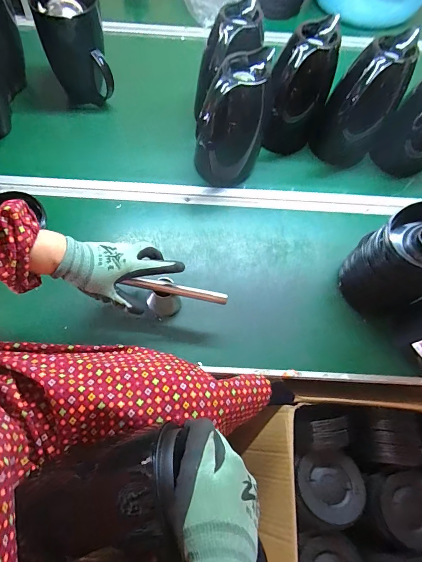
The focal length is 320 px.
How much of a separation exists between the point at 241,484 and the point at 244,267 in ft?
1.319

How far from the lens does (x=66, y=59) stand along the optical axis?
67.2 cm

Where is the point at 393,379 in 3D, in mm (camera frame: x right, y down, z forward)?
(291, 166, 563)

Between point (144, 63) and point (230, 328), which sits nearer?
point (230, 328)

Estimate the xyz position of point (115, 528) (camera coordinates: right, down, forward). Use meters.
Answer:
(-0.089, 0.228, 0.271)

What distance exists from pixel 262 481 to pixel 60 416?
36.9 cm

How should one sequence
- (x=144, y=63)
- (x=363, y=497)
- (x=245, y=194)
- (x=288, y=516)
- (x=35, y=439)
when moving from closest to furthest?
(x=35, y=439) < (x=288, y=516) < (x=363, y=497) < (x=245, y=194) < (x=144, y=63)

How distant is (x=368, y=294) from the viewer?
0.585m

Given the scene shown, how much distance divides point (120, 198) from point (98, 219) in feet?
0.210

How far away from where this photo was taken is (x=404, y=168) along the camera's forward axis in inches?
30.51

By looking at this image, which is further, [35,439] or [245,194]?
[245,194]

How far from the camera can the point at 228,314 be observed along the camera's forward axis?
56.9cm

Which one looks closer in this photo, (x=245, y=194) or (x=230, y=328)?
(x=230, y=328)

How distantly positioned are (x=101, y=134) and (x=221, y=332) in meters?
0.523

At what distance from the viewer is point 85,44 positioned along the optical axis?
2.111ft

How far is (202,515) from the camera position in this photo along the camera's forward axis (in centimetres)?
22.9

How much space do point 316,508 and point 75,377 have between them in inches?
17.56

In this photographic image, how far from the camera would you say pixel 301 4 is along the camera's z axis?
1.003m

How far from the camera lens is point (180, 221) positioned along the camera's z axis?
637mm

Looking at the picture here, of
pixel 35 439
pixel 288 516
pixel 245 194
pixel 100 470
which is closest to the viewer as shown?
pixel 100 470

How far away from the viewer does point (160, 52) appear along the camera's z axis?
0.857 meters

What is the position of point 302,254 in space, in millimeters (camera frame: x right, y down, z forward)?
(165, -46, 644)

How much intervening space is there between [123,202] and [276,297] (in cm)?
34.8
